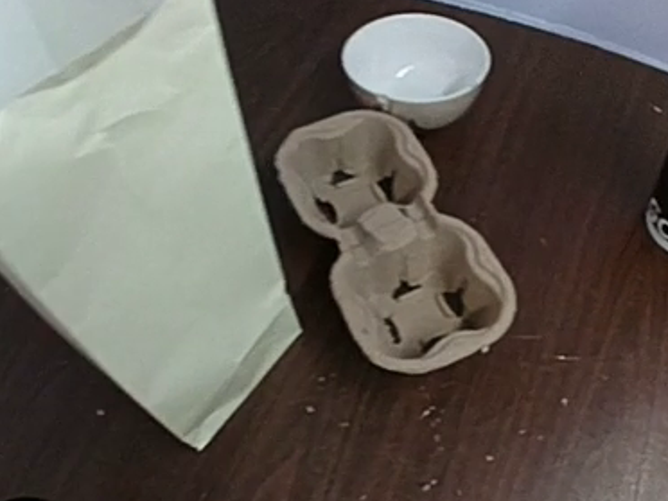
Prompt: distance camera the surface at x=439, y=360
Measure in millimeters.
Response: 344 mm

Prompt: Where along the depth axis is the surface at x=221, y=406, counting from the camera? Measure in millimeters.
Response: 368 mm

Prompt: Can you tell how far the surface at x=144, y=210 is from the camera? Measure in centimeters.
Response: 23.4 cm

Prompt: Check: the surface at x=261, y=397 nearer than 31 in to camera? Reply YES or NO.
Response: YES

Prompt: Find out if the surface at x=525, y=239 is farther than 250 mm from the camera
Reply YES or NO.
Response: YES

